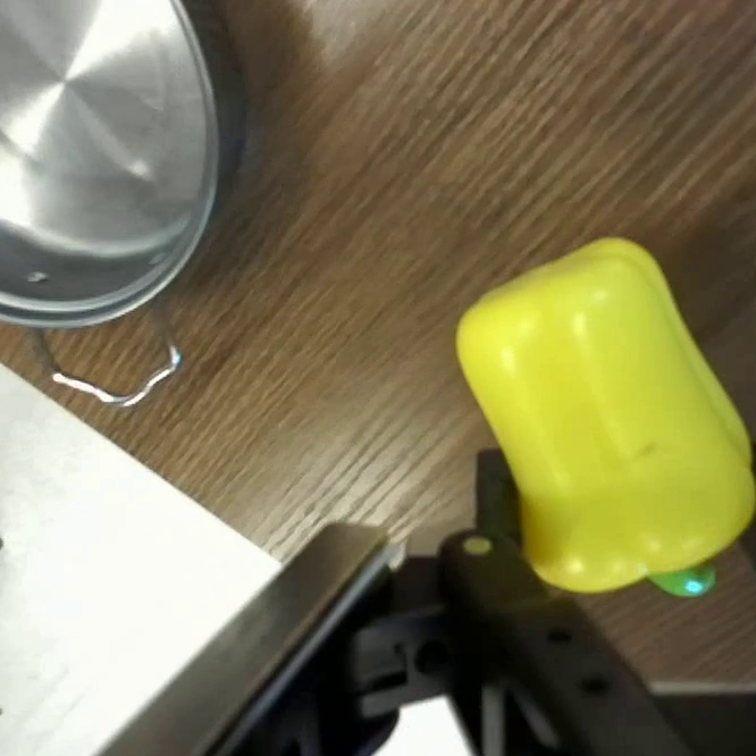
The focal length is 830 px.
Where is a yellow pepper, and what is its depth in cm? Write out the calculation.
Location: (613, 416)
Edge pixels: (507, 465), (726, 392)
Apparent size = √((726 − 507)² + (465 − 392)²) = 231 px
Real size ≈ 4.6 cm
Distance from the camera = focal length × real size ÷ apparent size = 830 × 4.6 ÷ 231 = 16.5 cm
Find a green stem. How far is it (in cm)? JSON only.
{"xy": [688, 582], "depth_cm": 16.4}
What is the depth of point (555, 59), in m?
0.197
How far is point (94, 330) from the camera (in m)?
0.245
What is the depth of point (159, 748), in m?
0.084
